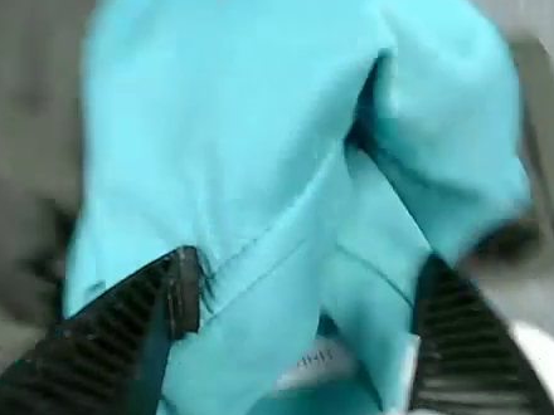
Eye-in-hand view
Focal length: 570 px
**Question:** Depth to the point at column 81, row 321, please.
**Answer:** 10.3 cm

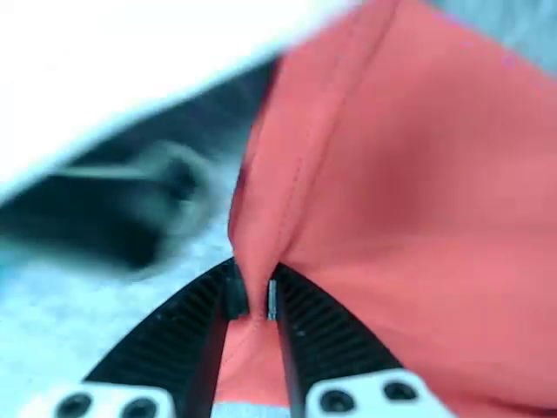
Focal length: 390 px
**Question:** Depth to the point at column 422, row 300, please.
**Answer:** 14.1 cm

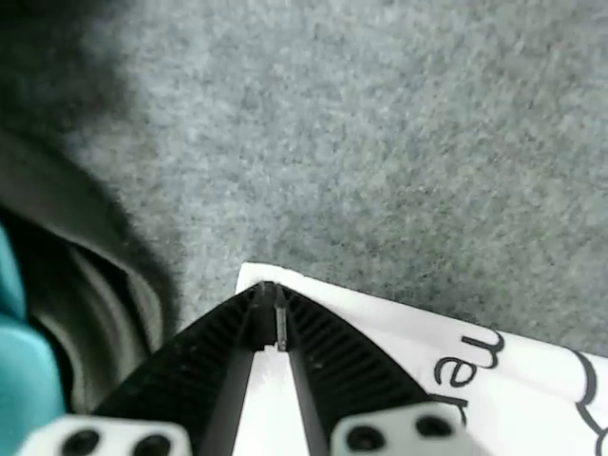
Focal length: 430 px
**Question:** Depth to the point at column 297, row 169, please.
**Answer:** 11.5 cm

